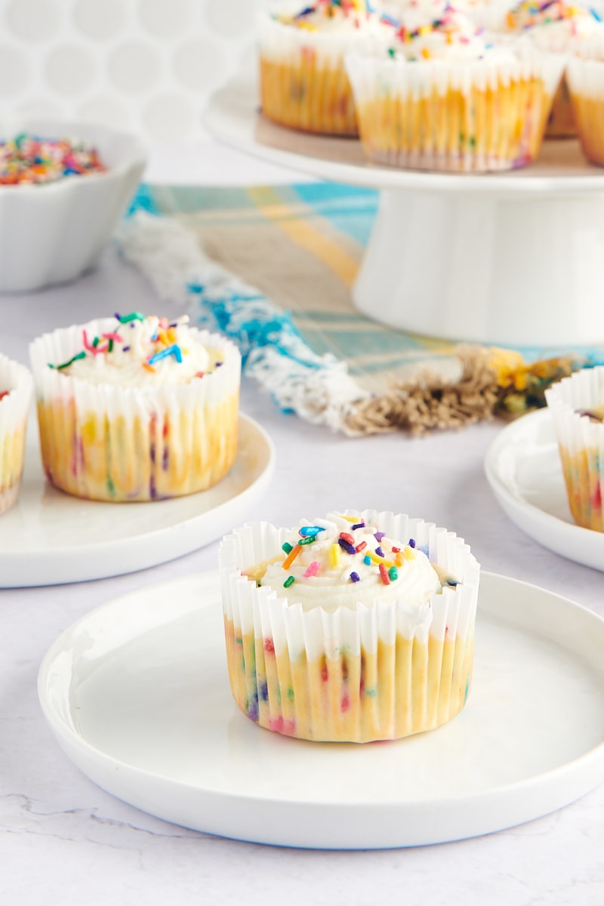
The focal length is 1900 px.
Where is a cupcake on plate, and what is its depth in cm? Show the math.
Pixel: (349, 626)
Opposite edges: (226, 619), (473, 631)
Span in the image = √((473 - 226)² + (631 - 619)²) = 247 px
Real span ≈ 6.8 cm
Depth = focal length · real span / span in the image = 1900 · 6.8 / 247 = 52.3 cm
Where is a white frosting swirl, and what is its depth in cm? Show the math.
Pixel: (350, 566)
Opposite edges: (251, 570), (437, 574)
Span in the image = √((437 - 251)² + (574 - 570)²) = 186 px
Real span ≈ 5.1 cm
Depth = focal length · real span / span in the image = 1900 · 5.1 / 186 = 52.1 cm
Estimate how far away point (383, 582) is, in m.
0.516
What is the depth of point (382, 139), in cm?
76.4
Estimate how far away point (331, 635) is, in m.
0.510
